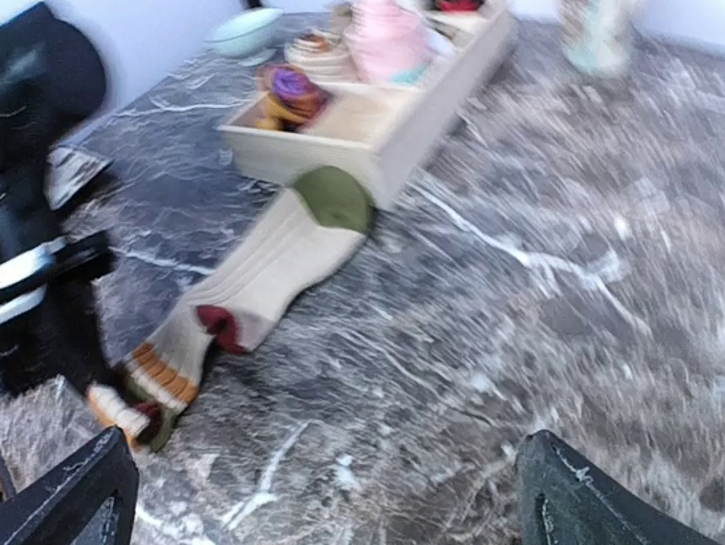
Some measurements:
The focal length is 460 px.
To drag the wooden tray at (372, 113) across to the sock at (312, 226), does it go up or down in the image?

Down.

In the direction the gripper is pointing, would moving 200 mm leave the fingertips short of the wooden tray at (372, 113)? True or false?

True.

Are the gripper's fingertips right or left of the sock from this viewpoint?

Right.

Will moving the gripper forward by 400 mm overshoot the sock at the fingertips? True or false?

True.

